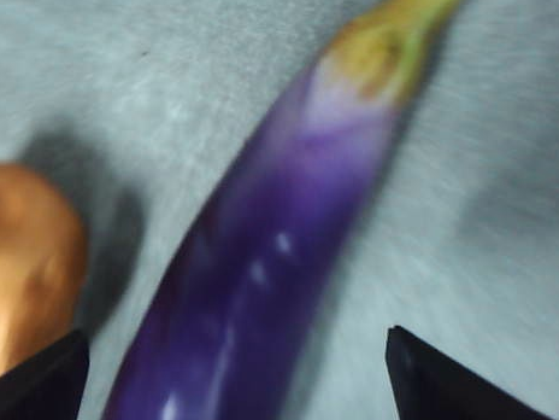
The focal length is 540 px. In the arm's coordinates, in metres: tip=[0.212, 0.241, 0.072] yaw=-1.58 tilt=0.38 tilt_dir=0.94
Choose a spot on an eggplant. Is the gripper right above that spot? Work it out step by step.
Eggplant: at (246, 278)
Where the gripper would land: (246, 340)
Gap right in the image ≈ -0.001 m
Gap up in the image ≈ 0.014 m
Image right, in the arm's axes = (cos(yaw), sin(yaw)) = (cos(-1.58), sin(-1.58)) = (-0.009, -1.000)
Image up, in the arm's axes = (-sin(yaw), cos(yaw)) = (1.000, -0.009)
Move = gap right · image right + gap up · image up = -0.001 · (-0.009, -1.000) + 0.014 · (1.000, -0.009) = (0.014, 0.001) m
Goal = tip + move = (0.212, 0.241) + (0.014, 0.001) = (0.226, 0.242) m
Length of the move = √(0.014² + 0.001²) = 0.014 m
Lined up (within 0.02 m)? 0.014 < 0.02, so yes
